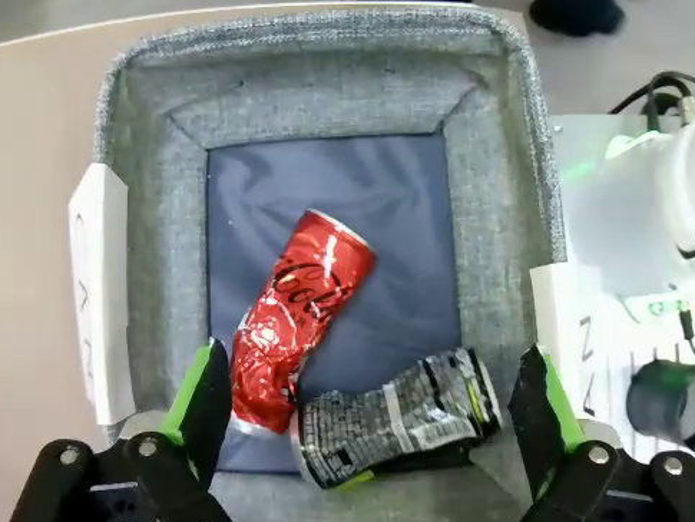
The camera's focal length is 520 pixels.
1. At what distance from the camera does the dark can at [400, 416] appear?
10.5 inches
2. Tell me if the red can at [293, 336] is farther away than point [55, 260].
no
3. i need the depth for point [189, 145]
12.7 inches
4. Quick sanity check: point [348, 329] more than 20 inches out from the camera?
no
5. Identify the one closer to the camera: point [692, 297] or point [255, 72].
point [255, 72]
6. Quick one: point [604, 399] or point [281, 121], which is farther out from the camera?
point [604, 399]
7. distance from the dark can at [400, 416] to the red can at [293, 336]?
2.8 inches
